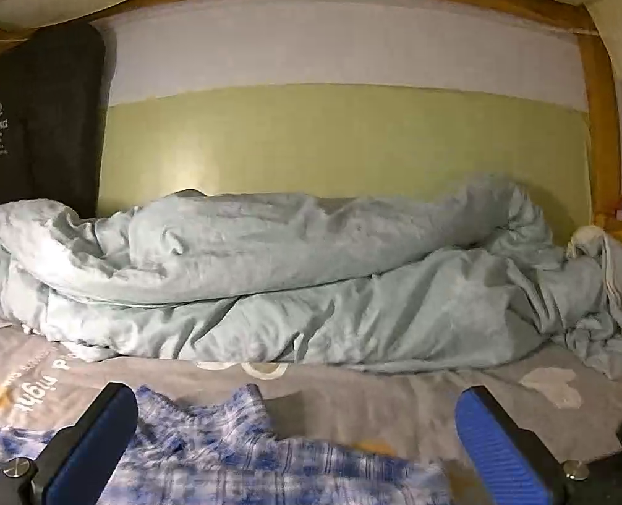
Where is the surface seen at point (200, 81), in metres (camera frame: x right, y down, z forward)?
(-0.287, -0.458, 0.912)

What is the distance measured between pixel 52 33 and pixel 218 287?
0.970 meters

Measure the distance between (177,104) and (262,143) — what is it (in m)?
0.264

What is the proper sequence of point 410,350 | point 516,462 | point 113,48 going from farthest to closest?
point 113,48 > point 410,350 > point 516,462

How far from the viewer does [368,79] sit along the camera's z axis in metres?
0.906

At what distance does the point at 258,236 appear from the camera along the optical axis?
24.63 inches

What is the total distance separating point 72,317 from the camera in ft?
1.913

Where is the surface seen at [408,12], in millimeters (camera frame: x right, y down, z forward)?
(274, -662, 873)

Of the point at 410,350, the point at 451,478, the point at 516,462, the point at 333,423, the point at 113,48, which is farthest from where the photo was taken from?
the point at 113,48

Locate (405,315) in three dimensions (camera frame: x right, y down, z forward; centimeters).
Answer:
(14.7, 9.6, 56.9)

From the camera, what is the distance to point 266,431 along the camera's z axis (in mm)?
376

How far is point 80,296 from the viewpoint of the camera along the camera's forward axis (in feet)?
1.931

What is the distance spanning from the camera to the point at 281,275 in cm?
59.4

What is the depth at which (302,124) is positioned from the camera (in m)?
0.925

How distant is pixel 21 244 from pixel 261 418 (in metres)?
0.630

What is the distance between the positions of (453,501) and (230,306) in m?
0.452

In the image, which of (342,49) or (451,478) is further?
(342,49)

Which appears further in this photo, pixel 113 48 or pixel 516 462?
pixel 113 48

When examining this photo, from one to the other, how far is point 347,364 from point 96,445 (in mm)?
504

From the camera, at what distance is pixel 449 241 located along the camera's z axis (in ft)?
2.214

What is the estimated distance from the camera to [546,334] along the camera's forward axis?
609 millimetres

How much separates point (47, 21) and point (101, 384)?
104.2cm

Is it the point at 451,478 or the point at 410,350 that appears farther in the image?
the point at 410,350
